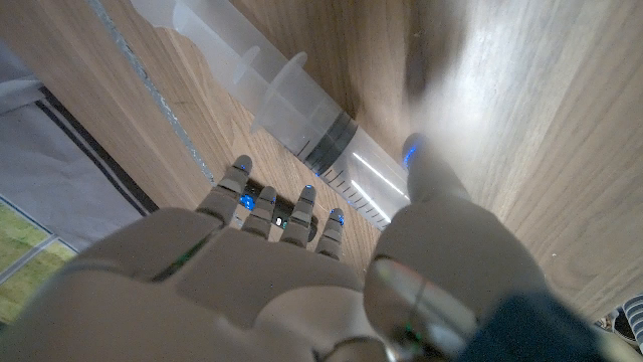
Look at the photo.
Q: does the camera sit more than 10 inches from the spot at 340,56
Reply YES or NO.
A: NO
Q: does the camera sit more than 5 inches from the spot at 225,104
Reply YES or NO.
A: YES
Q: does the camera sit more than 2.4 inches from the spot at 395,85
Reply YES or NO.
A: YES
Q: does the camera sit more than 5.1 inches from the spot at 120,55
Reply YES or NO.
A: YES
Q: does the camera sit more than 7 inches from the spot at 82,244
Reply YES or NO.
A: YES
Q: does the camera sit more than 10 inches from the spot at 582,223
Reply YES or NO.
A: NO
